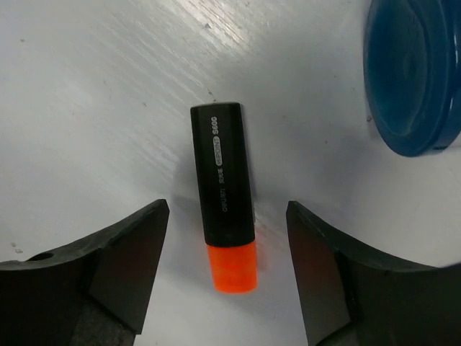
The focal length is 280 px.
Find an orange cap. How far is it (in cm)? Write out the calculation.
Position in the image: (233, 264)
Edges: (211, 270), (256, 266)
Size in the image = √((256 - 211)² + (270 - 266)²) = 45 px
Actual size ≈ 2.5 cm
Depth = focal length × actual size / size in the image = 280 × 2.5 / 45 = 15.6 cm
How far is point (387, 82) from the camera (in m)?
0.106
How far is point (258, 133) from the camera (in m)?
0.142
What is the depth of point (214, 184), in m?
0.138
